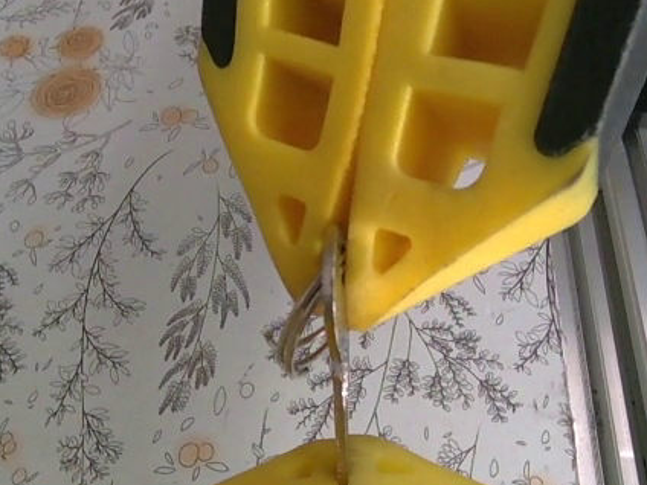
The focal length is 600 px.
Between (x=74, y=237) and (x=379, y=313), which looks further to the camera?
(x=74, y=237)

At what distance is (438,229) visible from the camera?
0.068 m

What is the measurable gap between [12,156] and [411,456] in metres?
0.294

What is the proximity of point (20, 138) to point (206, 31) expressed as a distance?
0.278 metres

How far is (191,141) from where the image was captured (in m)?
0.308

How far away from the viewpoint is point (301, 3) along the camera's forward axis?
0.078 m

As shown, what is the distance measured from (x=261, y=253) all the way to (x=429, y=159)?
0.198m

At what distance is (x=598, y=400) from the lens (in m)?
0.230

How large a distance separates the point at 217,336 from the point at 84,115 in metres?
0.154

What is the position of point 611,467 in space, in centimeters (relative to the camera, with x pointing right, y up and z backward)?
(10.7, -8.4, -21.6)

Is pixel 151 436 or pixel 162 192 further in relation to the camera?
pixel 162 192

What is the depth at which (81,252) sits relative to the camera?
27.5 cm

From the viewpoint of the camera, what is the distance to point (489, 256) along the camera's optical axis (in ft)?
0.236

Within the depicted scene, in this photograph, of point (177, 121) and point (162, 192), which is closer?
point (162, 192)

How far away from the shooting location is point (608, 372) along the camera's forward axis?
0.235 metres

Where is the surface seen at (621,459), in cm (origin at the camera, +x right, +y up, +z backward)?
(11.2, -8.1, -21.7)

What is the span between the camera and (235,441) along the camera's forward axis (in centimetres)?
22.6
